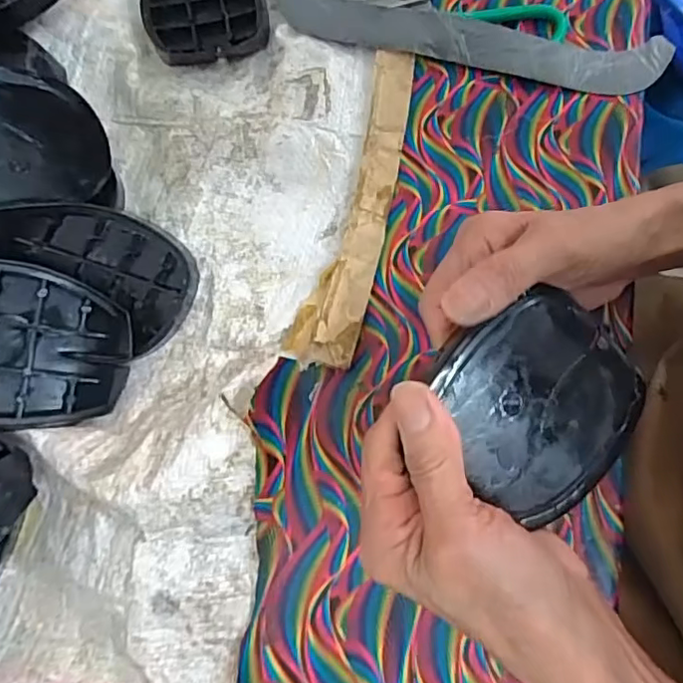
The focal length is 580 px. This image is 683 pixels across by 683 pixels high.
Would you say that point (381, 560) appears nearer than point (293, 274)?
Yes

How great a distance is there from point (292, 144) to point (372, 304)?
122 mm

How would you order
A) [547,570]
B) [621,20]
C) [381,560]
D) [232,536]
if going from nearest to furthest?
[547,570] → [381,560] → [232,536] → [621,20]

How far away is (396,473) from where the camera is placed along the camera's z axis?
0.250 metres

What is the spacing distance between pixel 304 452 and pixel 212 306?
0.107 metres

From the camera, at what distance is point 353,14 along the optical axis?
39.6 cm

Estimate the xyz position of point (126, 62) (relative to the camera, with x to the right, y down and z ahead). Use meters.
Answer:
(-0.155, -0.205, 0.421)

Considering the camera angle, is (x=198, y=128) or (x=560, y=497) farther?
(x=198, y=128)

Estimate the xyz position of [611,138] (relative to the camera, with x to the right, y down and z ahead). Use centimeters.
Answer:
(18.3, -13.7, 35.2)

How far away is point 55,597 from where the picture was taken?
14.37 inches

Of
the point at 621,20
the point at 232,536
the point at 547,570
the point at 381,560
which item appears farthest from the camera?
the point at 621,20

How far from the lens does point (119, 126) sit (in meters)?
0.415

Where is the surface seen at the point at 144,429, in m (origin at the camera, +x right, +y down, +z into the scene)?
(-0.103, 0.044, 0.345)

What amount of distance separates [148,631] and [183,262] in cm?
19.8

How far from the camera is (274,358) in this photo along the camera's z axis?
356 mm

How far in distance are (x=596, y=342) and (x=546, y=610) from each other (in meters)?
0.115

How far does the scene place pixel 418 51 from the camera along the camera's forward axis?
38.3 cm

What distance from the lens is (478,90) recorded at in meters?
0.379

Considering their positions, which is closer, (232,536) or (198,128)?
(232,536)

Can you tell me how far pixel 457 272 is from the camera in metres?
0.259

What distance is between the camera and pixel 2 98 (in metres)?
0.346

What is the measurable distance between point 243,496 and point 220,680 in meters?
0.095

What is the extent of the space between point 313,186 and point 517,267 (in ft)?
0.614
